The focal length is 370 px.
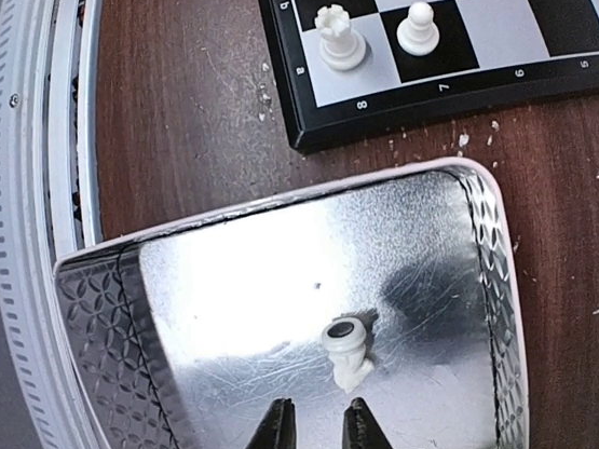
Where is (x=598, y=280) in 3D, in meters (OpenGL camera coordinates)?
(0.131, -0.025, -0.123)

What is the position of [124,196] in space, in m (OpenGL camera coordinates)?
(-0.091, 0.014, -0.177)

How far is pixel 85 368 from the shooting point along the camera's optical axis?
0.449ft

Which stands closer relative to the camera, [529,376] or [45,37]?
[529,376]

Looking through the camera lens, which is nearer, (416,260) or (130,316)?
(416,260)

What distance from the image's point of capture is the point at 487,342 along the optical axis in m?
0.14

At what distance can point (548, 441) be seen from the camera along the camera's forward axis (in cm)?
13.1

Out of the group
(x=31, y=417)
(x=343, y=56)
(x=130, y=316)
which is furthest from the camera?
(x=31, y=417)

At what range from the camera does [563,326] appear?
12.8 cm

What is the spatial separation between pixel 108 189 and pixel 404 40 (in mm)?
161

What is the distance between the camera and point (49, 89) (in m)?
0.19

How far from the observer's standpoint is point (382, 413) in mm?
149

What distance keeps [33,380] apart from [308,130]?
0.27m

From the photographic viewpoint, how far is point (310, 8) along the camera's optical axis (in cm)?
13.0

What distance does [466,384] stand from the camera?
0.14 metres

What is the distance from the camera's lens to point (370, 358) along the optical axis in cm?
14.8

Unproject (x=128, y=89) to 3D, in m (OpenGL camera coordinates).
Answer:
(-0.092, 0.072, -0.173)

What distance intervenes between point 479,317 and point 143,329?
161 millimetres

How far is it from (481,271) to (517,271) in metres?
0.02

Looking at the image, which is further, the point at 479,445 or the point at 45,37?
the point at 45,37

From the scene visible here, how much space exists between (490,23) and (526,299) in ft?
0.38

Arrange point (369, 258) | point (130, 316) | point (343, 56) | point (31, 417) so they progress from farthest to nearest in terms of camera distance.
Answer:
1. point (31, 417)
2. point (130, 316)
3. point (369, 258)
4. point (343, 56)

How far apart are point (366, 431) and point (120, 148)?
0.570 ft
